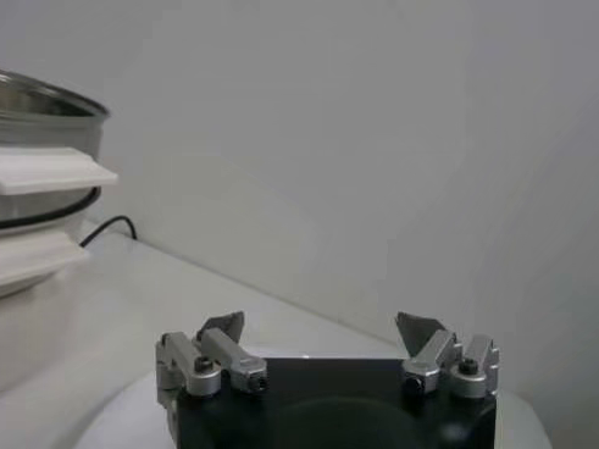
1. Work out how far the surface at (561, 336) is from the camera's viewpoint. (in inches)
The distance from the camera to the surface at (561, 336) is 19.2 in.
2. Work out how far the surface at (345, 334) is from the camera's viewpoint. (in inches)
The distance from the camera to the surface at (345, 334) is 21.5 in.
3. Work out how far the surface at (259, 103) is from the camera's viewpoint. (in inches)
The distance from the camera to the surface at (259, 103) is 21.7 in.
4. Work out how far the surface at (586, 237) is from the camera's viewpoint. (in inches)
The distance from the camera to the surface at (586, 237) is 18.1 in.
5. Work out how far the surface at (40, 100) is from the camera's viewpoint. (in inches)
The distance from the camera to the surface at (40, 100) is 16.2 in.
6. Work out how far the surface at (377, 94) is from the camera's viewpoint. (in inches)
The distance from the camera to the surface at (377, 94) is 19.7 in.
